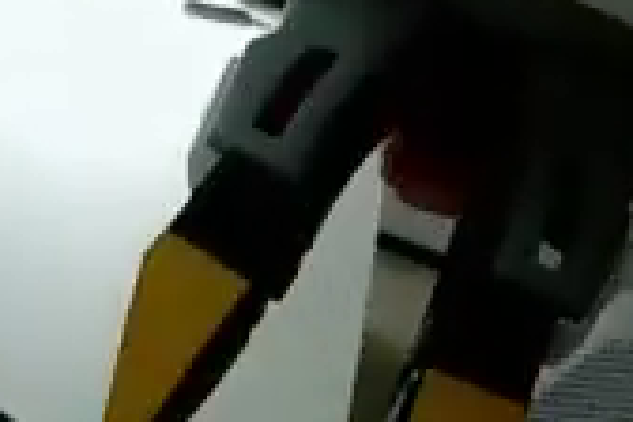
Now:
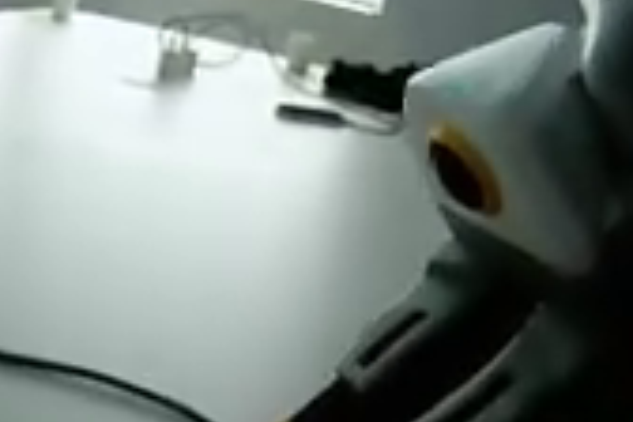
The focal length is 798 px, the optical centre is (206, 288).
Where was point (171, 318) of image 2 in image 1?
[67, 193]
